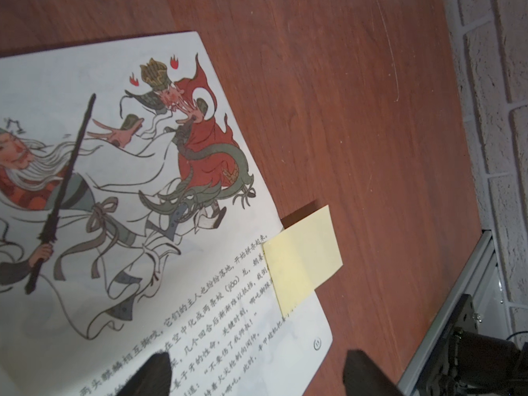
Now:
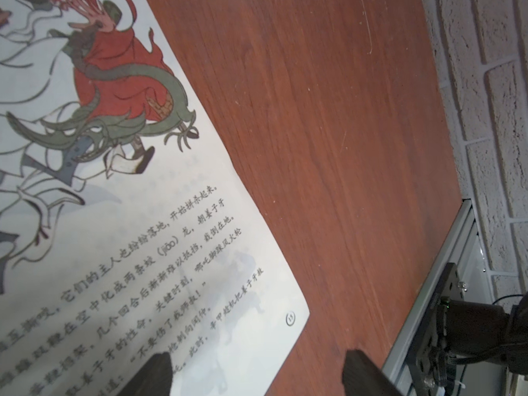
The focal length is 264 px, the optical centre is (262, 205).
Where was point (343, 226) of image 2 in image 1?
[366, 261]
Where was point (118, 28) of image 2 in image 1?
[205, 118]
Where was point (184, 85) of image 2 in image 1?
[246, 154]
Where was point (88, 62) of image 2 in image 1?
[186, 147]
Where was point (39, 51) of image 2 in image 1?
[158, 143]
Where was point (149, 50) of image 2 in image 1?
[224, 131]
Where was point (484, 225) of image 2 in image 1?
[504, 256]
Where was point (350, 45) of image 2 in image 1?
[380, 97]
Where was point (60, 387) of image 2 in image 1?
hidden
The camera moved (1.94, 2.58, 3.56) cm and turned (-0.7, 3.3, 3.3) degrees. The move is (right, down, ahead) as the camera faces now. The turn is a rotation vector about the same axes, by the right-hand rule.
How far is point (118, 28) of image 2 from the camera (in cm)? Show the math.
Match in image 1: (205, 118)
Lens distortion: small, but non-square pixels can throw off triangulation
Estimated depth ≈ 11.7 cm
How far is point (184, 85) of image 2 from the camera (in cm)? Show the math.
Match in image 1: (246, 154)
Lens distortion: small, but non-square pixels can throw off triangulation
Estimated depth ≈ 13.7 cm
